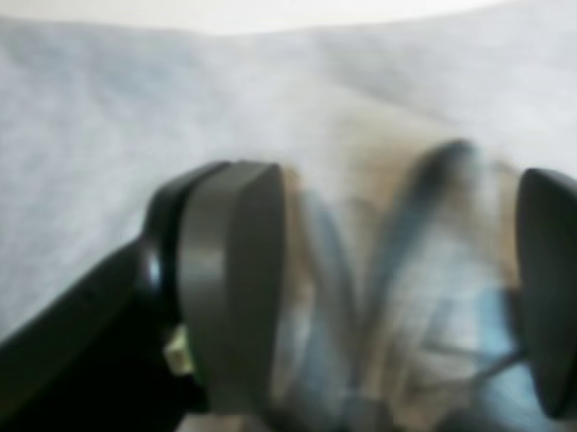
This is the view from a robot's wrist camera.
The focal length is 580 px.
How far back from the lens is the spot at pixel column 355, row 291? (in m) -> roughly 0.168 m
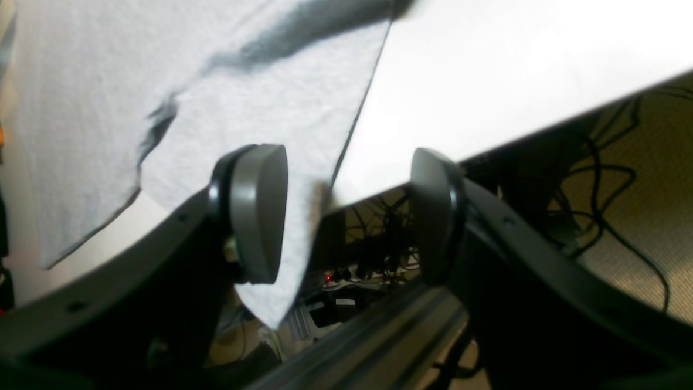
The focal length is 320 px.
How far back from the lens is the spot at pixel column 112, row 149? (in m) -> roughly 0.300 m
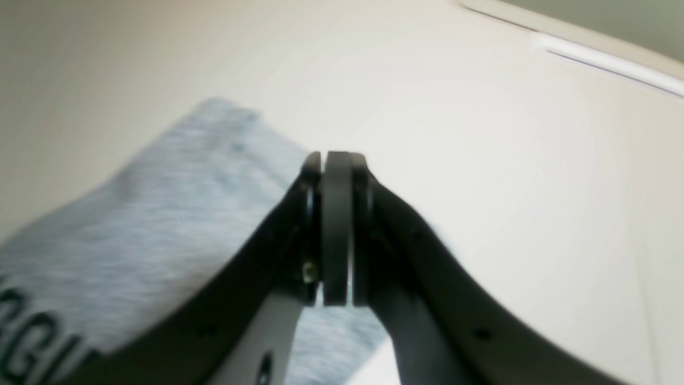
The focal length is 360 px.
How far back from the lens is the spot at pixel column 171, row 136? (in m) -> roughly 0.297 m
